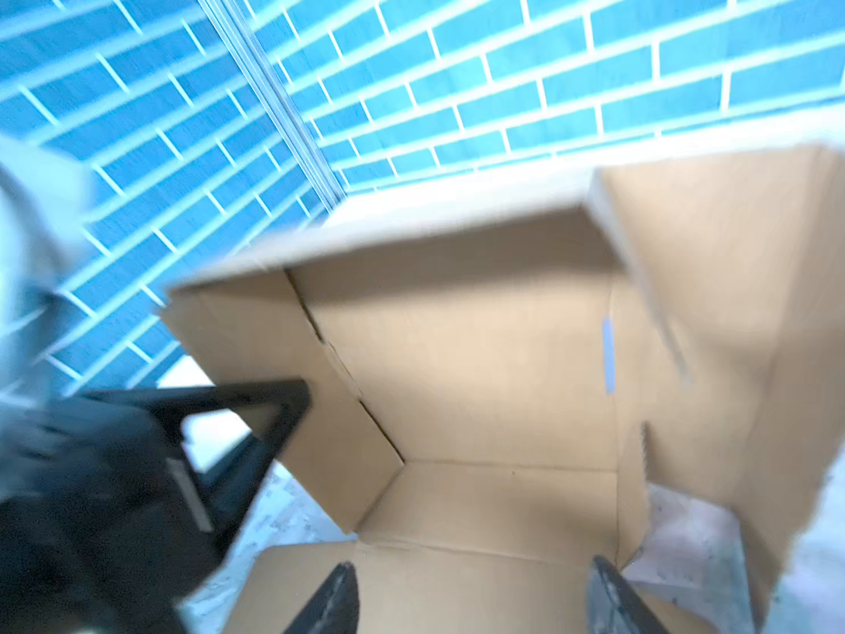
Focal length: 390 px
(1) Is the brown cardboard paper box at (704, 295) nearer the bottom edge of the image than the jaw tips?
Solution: No.
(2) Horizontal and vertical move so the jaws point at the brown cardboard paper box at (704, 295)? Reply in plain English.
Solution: Correction is 3 inches to the right and 2 inches up.
